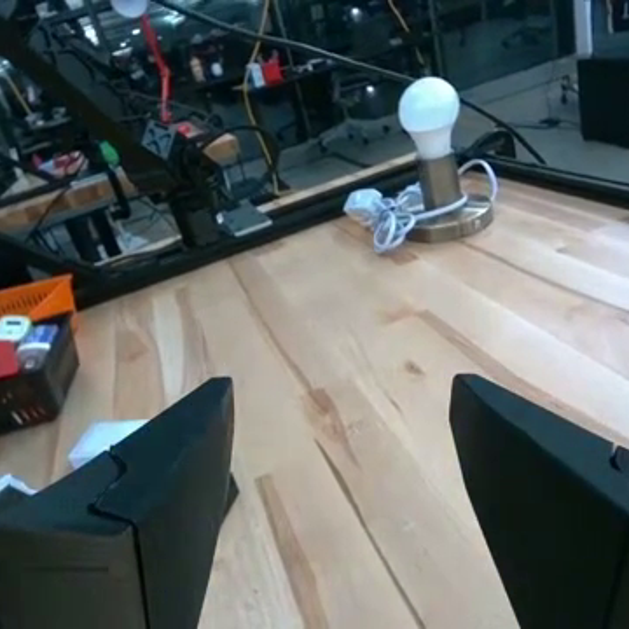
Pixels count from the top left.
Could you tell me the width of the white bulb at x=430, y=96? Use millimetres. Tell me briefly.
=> Roughly 58 mm.
